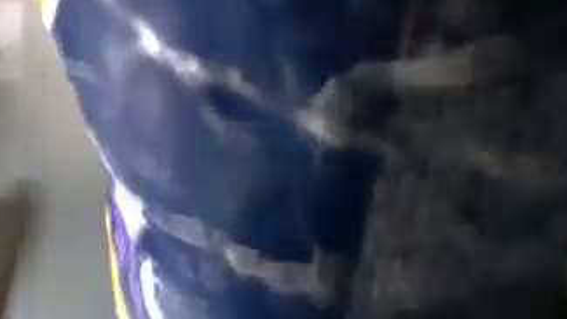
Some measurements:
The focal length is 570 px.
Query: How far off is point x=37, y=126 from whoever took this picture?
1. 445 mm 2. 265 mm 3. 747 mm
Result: 2.
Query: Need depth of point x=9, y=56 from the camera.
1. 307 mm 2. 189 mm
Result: 1.
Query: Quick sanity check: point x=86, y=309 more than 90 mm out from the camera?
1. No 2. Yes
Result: 2.
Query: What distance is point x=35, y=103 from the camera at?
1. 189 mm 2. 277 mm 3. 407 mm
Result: 2.
